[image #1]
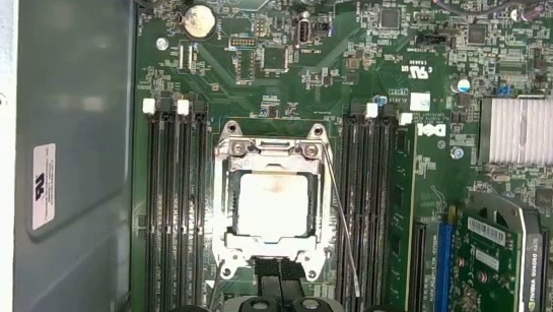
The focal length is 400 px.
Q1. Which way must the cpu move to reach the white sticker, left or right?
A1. Left.

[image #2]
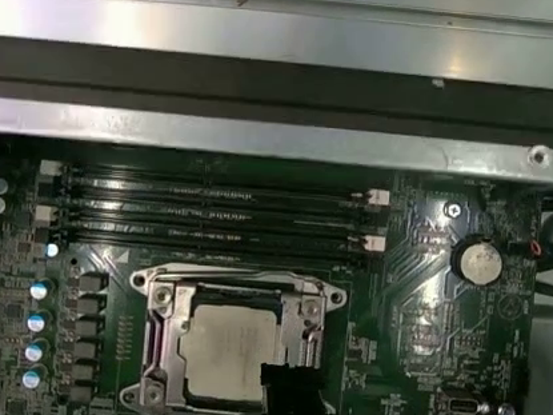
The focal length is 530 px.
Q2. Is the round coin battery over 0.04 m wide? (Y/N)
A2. N.

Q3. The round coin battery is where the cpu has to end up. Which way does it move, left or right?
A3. Right.

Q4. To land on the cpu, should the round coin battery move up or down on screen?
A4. Down.

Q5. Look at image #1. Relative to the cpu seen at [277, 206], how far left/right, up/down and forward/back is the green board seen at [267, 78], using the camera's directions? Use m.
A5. Left 0.006 m, up 0.083 m and forward 0.006 m.

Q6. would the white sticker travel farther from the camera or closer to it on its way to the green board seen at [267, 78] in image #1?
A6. Farther.

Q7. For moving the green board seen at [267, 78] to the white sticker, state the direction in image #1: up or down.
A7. Down.

